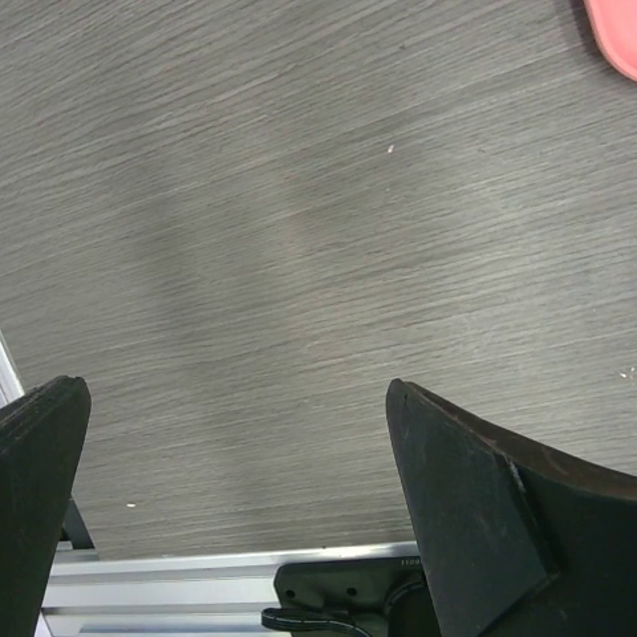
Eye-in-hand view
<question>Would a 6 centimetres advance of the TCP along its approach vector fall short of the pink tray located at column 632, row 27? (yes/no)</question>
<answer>Yes.</answer>
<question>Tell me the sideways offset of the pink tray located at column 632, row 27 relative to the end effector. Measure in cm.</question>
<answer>That's 15.5 centimetres to the right.</answer>
